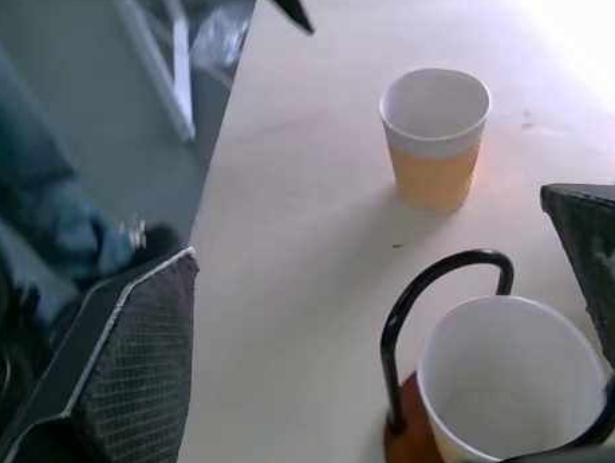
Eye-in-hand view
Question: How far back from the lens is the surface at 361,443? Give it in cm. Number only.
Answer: 29.2

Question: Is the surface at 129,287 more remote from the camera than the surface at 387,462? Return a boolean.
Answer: False

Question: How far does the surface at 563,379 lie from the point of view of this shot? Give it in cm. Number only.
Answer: 23.9

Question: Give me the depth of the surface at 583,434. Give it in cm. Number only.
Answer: 19.9

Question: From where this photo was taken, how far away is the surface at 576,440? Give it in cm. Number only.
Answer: 19.7

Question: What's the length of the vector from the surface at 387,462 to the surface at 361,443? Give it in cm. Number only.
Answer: 1.9

